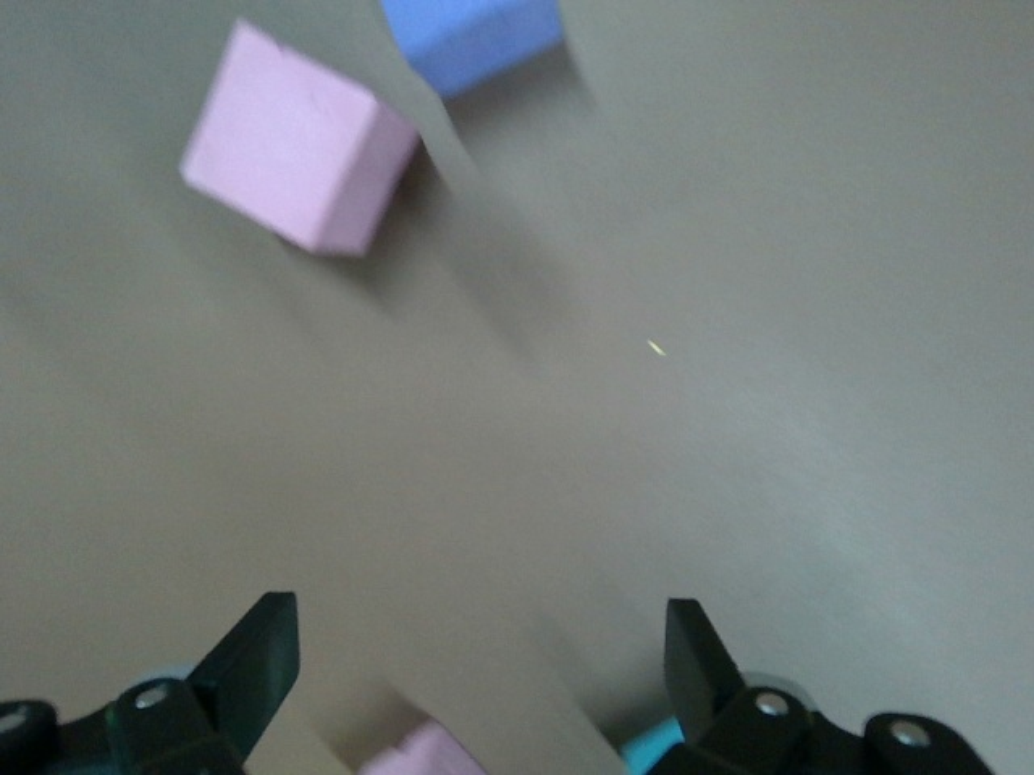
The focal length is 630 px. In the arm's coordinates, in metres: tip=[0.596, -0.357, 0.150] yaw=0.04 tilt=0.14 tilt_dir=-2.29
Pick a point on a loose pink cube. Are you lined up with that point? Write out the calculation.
Loose pink cube: at (298, 141)
Where the gripper would land: (530, 460)
Offset right in the picture ≈ -0.080 m
Offset up in the picture ≈ 0.144 m
Picture right, in the arm's axes = (cos(yaw), sin(yaw)) = (cos(0.04), sin(0.04)) = (0.999, 0.040)
Picture up, in the arm's axes = (-sin(yaw), cos(yaw)) = (-0.040, 0.999)
Move = offset right × picture right + offset up × picture up = -0.080 × (0.999, 0.040) + 0.144 × (-0.040, 0.999) = (-0.086, 0.141) m
Target = tip + move = (0.596, -0.357) + (-0.086, 0.141) = (0.510, -0.216) m
Distance to move = √((-0.086)² + 0.141²) = 0.165 m
Lined up (within 0.02 m)? 0.165 ≥ 0.02, so no
